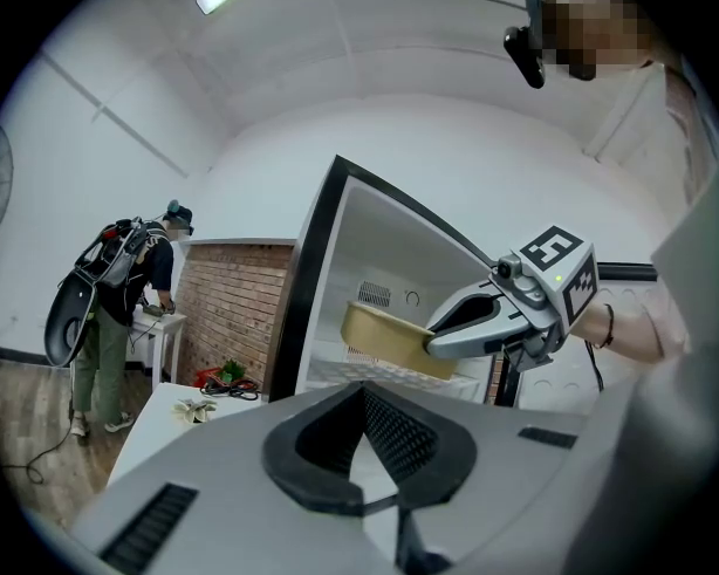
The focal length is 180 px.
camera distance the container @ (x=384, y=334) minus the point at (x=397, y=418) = 4.1 inches.
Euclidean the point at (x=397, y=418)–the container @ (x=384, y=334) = 4.2 inches.
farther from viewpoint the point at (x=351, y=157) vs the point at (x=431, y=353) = The point at (x=351, y=157).
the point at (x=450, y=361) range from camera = 7.3 inches.
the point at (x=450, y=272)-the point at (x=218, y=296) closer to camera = The point at (x=450, y=272).
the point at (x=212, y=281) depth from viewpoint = 47.4 inches.
